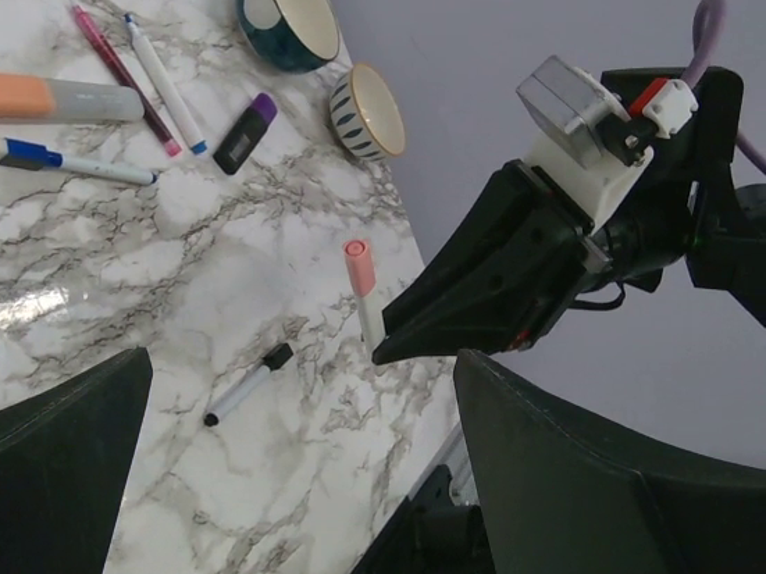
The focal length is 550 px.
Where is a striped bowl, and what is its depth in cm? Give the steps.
Position in the image: (366, 116)
Edge pixels: (349, 72), (381, 158)
Span in pixels = √((381 − 349)² + (158 − 72)²) = 92 px
Actual span ≈ 9.9 cm
Distance = focal length × actual span / span in pixels = 550 × 9.9 / 92 = 59.2 cm
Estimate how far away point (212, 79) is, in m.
0.475
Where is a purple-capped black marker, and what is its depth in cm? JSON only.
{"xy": [255, 121], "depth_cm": 48.4}
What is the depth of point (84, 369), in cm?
31.1
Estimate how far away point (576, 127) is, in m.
0.241
